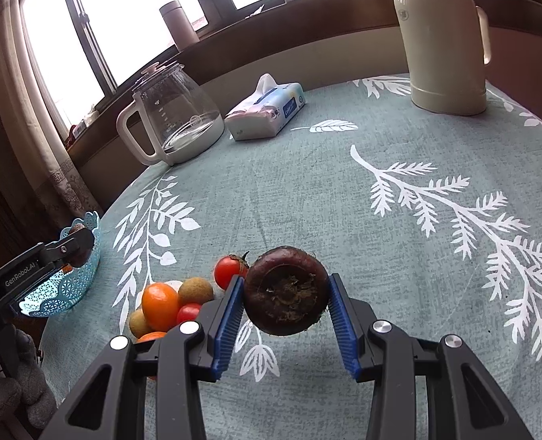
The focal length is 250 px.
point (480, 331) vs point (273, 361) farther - point (273, 361)
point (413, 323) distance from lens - 11.4 cm
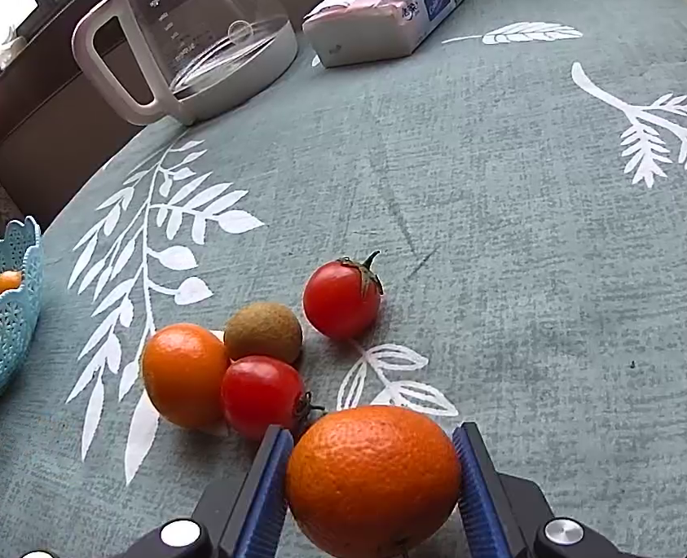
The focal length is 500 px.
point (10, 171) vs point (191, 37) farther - point (10, 171)
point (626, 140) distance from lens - 18.6 cm
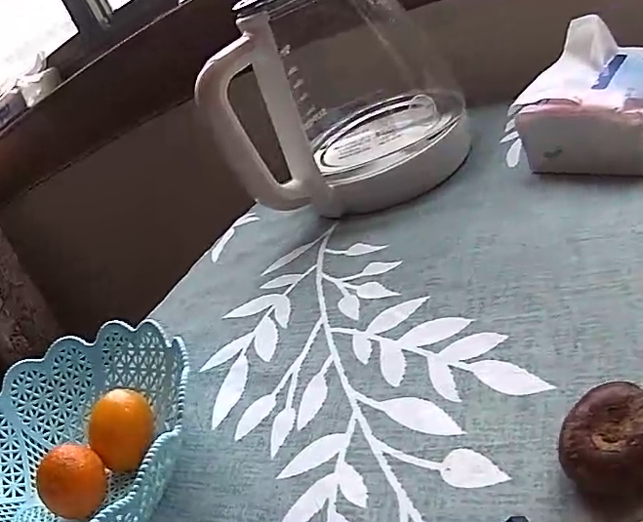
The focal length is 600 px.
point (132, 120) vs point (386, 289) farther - point (132, 120)
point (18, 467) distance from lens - 34.1 cm
